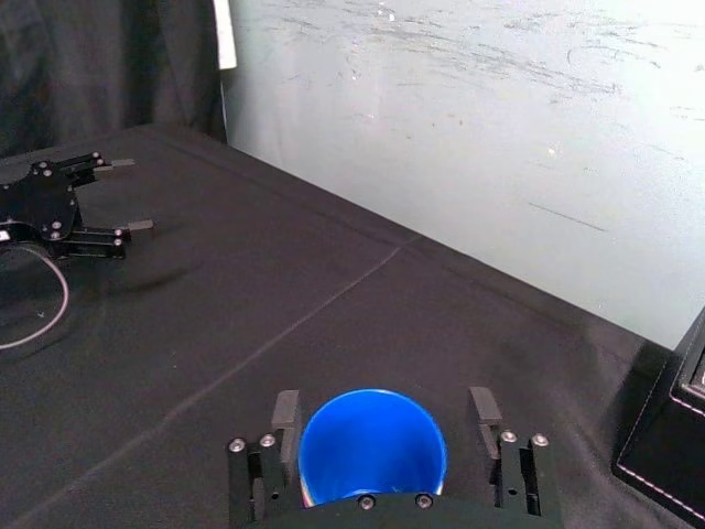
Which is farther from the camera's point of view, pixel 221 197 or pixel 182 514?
pixel 221 197

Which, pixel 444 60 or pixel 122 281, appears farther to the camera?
pixel 444 60

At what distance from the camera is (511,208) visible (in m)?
0.717

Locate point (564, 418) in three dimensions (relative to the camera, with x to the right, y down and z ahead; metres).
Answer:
(0.156, 0.110, 0.324)

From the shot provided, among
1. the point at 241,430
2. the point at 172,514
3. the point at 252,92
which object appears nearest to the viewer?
the point at 172,514

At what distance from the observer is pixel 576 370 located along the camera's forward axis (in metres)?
0.361

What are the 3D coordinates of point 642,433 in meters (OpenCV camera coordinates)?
(0.174, 0.099, 0.262)

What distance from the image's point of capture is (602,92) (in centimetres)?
55.7

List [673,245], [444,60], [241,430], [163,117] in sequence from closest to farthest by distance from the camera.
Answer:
[241,430], [673,245], [444,60], [163,117]

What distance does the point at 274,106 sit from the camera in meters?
1.041

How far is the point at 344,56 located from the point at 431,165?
0.898 feet

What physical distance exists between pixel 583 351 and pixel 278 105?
890 millimetres

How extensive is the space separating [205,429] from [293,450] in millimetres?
184

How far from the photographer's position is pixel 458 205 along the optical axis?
0.787 metres

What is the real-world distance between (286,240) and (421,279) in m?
0.163

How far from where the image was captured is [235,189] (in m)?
0.603

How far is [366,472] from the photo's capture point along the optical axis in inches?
9.62

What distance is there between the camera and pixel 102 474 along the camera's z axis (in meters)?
0.282

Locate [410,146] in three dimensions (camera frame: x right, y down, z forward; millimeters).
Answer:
(100, -234, 809)

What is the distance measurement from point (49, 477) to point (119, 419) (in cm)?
5.1

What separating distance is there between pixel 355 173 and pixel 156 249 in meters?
0.543

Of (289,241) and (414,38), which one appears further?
(414,38)

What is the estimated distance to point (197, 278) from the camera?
445mm
